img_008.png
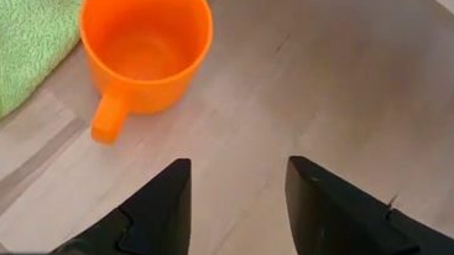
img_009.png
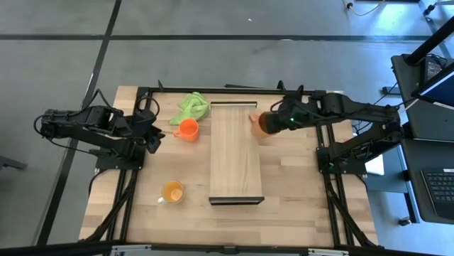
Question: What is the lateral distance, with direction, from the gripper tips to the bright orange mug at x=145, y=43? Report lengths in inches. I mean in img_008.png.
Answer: 2.1 inches left

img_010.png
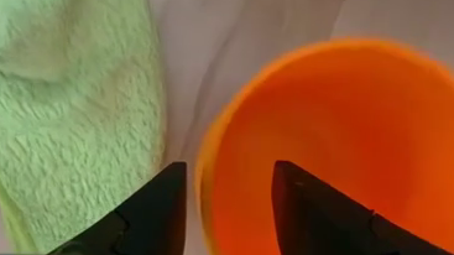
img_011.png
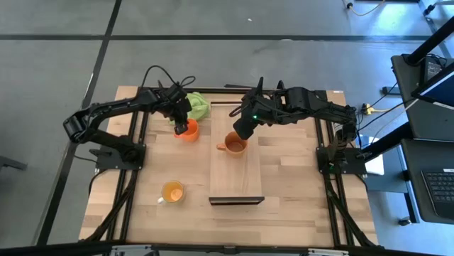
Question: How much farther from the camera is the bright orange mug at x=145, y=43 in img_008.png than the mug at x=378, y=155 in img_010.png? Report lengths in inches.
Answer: 7.1 inches

